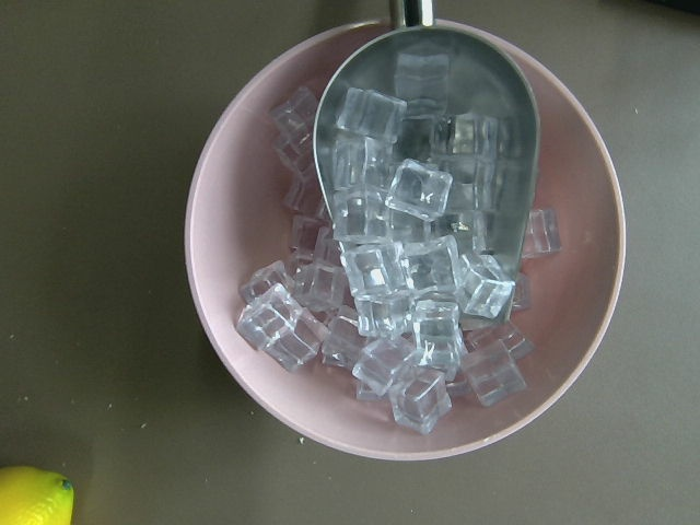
Q: Please tell me the depth of the spot at pixel <84, 161> as seen from the camera. Give it in centimeters. Format: JSON
A: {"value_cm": 31.7}
Q: Estimate the distance from the camera to the spot at pixel <593, 474>. Give it in centimeters. Format: JSON
A: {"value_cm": 33.3}
Q: How far is the pink ice bowl located at <220, 219> from where the picture was taken, in centimeters? Format: JSON
A: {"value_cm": 24.8}
Q: Quick check: how far is the spot at pixel <44, 65> from the pink ice bowl located at <220, 219>, in centimeters? Format: JSON
A: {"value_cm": 17.8}
Q: Estimate the true distance between the spot at pixel <277, 179> and the spot at pixel <72, 118>. Give it in centimeters. Format: JSON
A: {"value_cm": 14.1}
